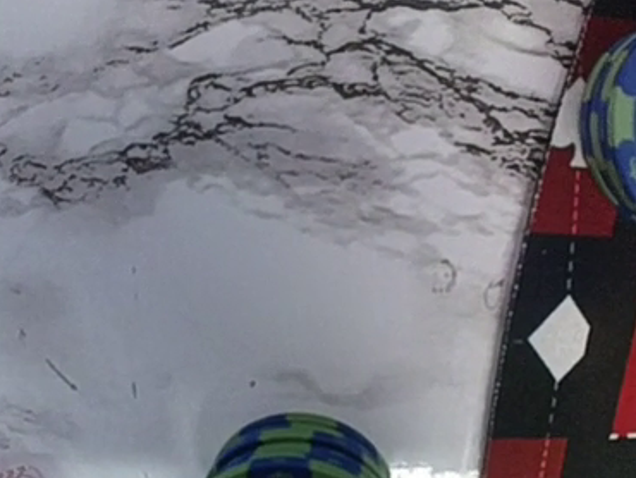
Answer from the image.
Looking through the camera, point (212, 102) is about 11 cm away.
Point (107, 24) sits 10 cm from the camera.
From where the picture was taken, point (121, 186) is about 11 cm away.
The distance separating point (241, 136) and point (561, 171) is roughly 6 cm.
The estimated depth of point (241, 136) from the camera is 11 cm.
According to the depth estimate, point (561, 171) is 10 cm from the camera.
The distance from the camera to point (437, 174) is 11 cm.
